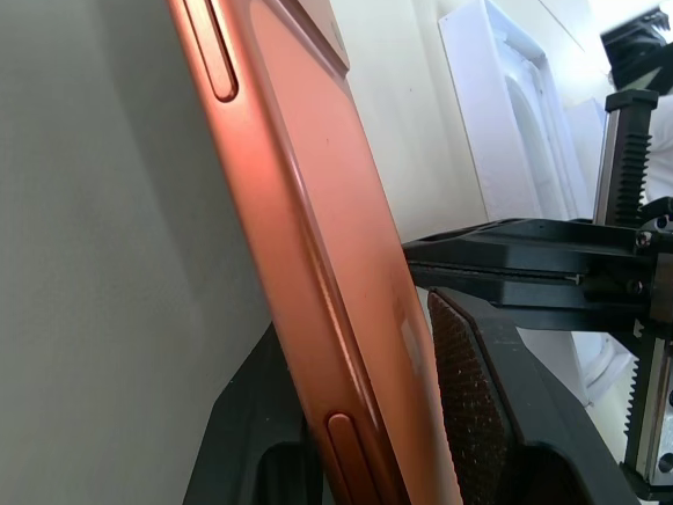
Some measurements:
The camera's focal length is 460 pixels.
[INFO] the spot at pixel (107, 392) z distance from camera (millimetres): 73
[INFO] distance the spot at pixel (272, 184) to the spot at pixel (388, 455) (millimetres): 38
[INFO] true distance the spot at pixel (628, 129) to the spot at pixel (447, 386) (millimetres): 154
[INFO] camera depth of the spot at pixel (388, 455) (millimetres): 59
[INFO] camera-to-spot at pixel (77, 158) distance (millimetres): 78
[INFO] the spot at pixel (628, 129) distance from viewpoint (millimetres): 179
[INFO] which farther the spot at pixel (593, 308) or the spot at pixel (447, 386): spot at pixel (593, 308)
